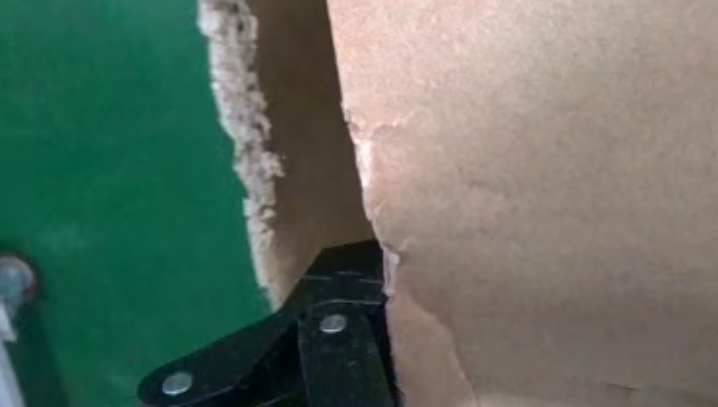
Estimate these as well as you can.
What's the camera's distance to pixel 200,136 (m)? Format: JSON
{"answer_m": 1.36}
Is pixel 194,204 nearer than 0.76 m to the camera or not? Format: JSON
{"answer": false}
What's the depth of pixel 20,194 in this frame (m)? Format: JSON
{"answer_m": 1.56}
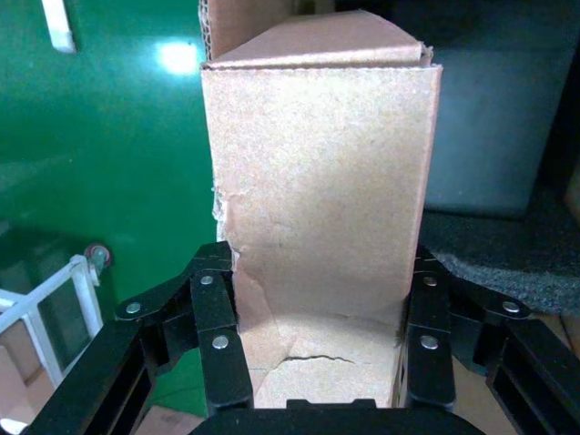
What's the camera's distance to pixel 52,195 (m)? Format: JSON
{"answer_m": 1.45}
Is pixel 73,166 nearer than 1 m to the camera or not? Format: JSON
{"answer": false}
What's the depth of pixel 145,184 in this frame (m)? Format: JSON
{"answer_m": 1.29}
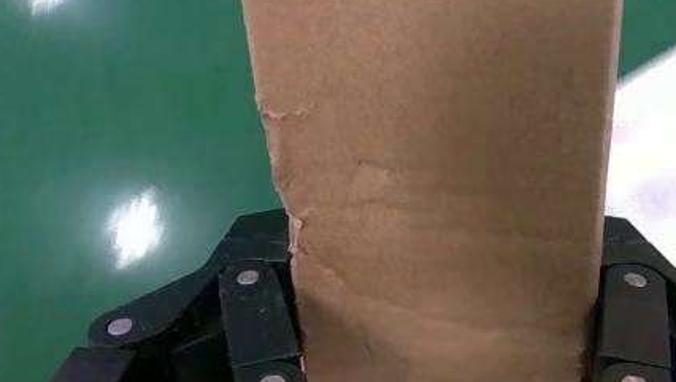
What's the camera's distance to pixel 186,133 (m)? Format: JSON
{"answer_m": 0.59}
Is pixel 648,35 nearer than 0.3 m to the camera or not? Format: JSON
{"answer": false}
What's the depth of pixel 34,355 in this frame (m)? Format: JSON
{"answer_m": 0.64}
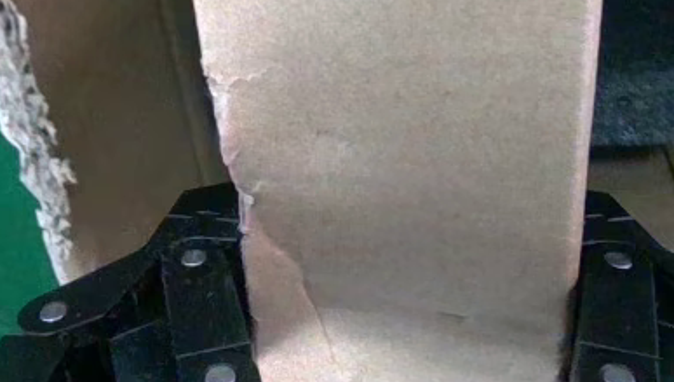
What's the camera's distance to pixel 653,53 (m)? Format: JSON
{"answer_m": 0.40}
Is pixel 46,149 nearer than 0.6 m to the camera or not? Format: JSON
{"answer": true}
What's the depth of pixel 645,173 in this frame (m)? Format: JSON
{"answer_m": 0.47}
